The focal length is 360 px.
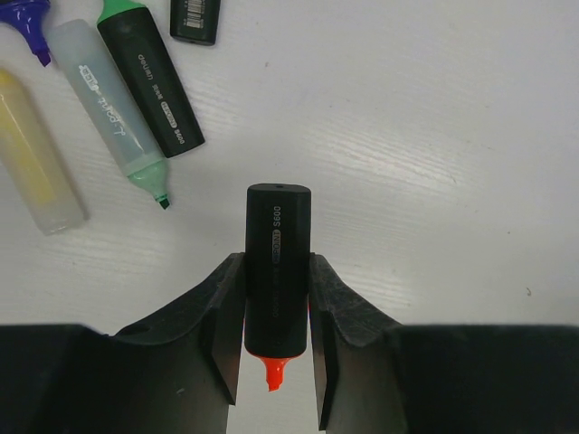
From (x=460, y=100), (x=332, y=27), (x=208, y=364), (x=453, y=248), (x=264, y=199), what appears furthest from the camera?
(x=453, y=248)

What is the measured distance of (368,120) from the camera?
22.0 centimetres

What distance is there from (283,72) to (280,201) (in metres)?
0.11

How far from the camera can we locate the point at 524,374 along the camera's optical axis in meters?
0.03

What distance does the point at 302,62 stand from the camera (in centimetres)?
20.6

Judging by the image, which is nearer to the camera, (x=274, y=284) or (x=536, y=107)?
(x=274, y=284)

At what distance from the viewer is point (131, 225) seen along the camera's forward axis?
20.8cm

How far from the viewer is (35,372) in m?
0.03

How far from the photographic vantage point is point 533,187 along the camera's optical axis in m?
0.25

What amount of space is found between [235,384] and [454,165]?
0.20m

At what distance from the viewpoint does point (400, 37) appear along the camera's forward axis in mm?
213

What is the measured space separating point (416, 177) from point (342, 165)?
0.05m

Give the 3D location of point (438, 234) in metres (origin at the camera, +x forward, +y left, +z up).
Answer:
(0.245, -0.101, -0.009)

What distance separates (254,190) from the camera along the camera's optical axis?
13.3 cm

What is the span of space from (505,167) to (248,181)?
0.18 metres

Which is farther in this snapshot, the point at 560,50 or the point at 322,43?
the point at 560,50

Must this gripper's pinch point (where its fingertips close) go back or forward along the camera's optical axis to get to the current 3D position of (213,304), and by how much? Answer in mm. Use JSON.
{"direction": "back", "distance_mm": 59}

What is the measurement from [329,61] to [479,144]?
115 millimetres

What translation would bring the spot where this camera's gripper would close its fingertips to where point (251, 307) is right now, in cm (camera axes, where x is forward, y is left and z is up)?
(-0.5, 1.1, -1.9)

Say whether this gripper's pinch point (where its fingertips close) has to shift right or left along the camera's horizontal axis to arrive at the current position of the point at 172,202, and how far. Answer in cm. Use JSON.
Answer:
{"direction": "left", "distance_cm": 6.5}

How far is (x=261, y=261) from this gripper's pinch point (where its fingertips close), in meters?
0.01

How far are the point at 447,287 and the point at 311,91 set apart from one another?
166 mm

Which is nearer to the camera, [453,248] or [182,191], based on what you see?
[182,191]

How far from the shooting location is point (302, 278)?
0.469 ft

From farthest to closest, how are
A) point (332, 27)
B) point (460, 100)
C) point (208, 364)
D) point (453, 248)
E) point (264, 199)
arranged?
point (453, 248) → point (460, 100) → point (332, 27) → point (264, 199) → point (208, 364)

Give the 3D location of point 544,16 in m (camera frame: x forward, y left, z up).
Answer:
(0.227, -0.163, 0.133)

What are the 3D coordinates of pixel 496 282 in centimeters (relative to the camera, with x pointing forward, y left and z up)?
(26.1, -15.2, -4.5)
